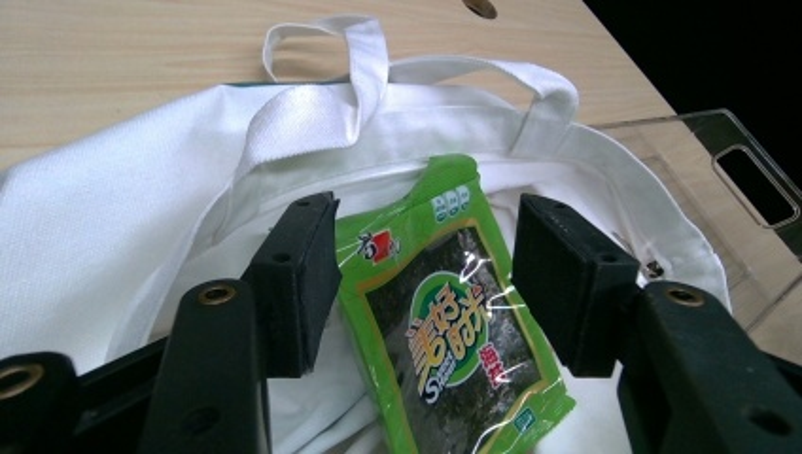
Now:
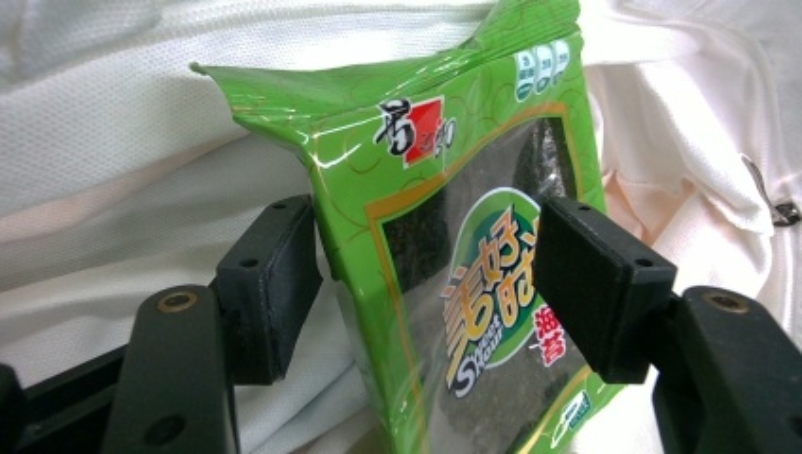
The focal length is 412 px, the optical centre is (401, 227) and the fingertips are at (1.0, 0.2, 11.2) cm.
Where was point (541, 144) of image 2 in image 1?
[465, 243]
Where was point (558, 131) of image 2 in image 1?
[475, 235]
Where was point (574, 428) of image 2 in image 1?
[527, 437]
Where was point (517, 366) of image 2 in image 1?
[471, 387]
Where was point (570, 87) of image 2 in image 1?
[478, 209]
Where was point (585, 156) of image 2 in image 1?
[497, 248]
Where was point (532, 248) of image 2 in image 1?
[468, 308]
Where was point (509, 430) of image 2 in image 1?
[473, 432]
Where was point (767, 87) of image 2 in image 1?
[617, 189]
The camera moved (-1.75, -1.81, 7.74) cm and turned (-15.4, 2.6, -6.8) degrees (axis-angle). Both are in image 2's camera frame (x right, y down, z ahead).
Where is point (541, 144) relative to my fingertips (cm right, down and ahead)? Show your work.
Same point in image 1: (465, 243)
Lens distortion: small
Corrected for the turn = (465, 243) rotated by (15.4, -2.6, 6.8) degrees = (451, 138)
Shift in x = 451 - 541 = -90 px
Pixels from centre = 451 - 401 = 50 px
Depth = (focal length * move right - pixels from centre * move ahead) / shift = (412 * (-1.75) - 50 * 7.74) / (-90) = (-721 - 387) / (-90) = -1108 / (-90) = 12.3 cm
Right of the camera = (x - centre x) * depth / focal length = (541 - 401) * 12.3 / 412 = 4.2 cm
Down from the camera = (y - centre y) * depth / focal length = (144 - 227) * 12.3 / 412 = -2.5 cm
Offset = (right, down, depth) - fingertips = (4.2, -2.5, 12.3) - (1.0, 0.2, 11.2) = (3.2, -2.7, 1.1) cm
Between the fingers? no
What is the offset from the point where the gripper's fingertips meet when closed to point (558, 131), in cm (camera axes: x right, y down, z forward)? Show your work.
Same point in image 1: (475, 235)
Lens distortion: small
Corrected for the turn = (475, 235) rotated by (15.4, -2.6, 6.8) degrees = (463, 131)
Shift in x = 463 - 558 = -95 px
Pixels from centre = 463 - 401 = 62 px
Depth = (focal length * move right - pixels from centre * move ahead) / shift = (412 * (-1.75) - 62 * 7.74) / (-95) = (-721 - 479.88) / (-95) = -1200.88 / (-95) = 12.6 cm
Right of the camera = (x - centre x) * depth / focal length = (558 - 401) * 12.6 / 412 = 4.8 cm
Down from the camera = (y - centre y) * depth / focal length = (131 - 227) * 12.6 / 412 = -2.9 cm
Offset = (right, down, depth) - fingertips = (4.8, -2.9, 12.6) - (1.0, 0.2, 11.2) = (3.8, -3.1, 1.4) cm
Between the fingers? no
